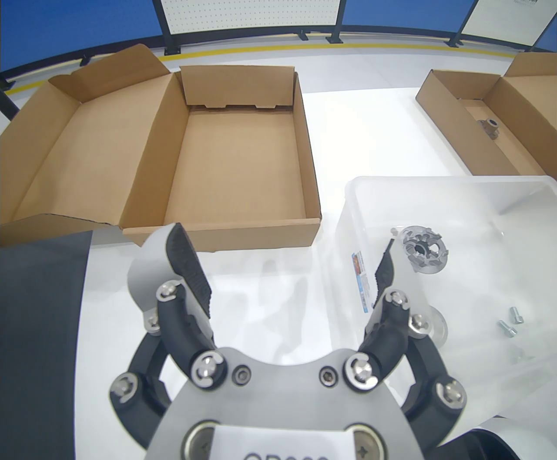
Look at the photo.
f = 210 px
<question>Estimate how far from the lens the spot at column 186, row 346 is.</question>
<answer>0.067 meters</answer>
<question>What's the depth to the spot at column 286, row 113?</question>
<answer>0.406 meters</answer>
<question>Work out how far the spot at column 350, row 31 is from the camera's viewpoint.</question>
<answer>1.526 meters</answer>
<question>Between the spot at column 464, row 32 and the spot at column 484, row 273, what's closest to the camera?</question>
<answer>the spot at column 484, row 273</answer>
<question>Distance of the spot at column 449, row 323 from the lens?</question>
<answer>0.246 meters</answer>
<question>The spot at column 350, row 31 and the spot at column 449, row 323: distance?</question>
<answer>2.142 meters</answer>
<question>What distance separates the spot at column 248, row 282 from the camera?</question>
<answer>0.264 meters</answer>
